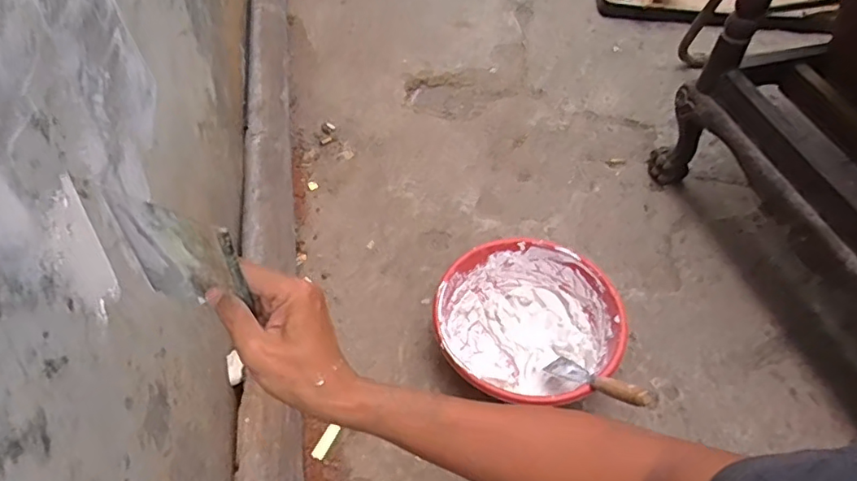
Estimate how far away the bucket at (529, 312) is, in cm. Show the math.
Edges: (433, 325), (628, 325)
Physical span ~ 28.1 cm
Apparent span = 628 - 433 = 195 px
Focal length ~ 570 px
Distance = focal length * physical span / apparent span = 570 * 28.1 / 195 = 82.1 cm
